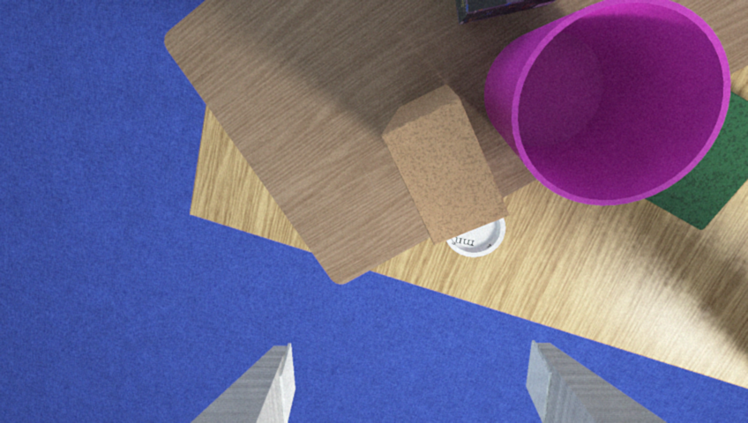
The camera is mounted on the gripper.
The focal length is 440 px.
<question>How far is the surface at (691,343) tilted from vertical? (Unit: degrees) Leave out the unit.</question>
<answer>90</answer>
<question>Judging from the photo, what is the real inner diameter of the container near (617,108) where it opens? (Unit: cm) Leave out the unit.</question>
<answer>11.1</answer>
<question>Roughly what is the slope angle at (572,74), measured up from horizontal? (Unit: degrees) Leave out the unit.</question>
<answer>0</answer>
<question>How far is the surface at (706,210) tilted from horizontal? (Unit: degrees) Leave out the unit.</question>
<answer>0</answer>
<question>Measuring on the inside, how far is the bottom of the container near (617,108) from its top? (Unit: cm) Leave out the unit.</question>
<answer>16.9</answer>
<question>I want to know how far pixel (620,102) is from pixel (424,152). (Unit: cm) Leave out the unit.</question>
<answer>21.5</answer>
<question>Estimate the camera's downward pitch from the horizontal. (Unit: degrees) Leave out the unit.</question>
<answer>71</answer>
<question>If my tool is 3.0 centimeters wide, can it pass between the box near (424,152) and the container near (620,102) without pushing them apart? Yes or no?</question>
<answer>No.</answer>
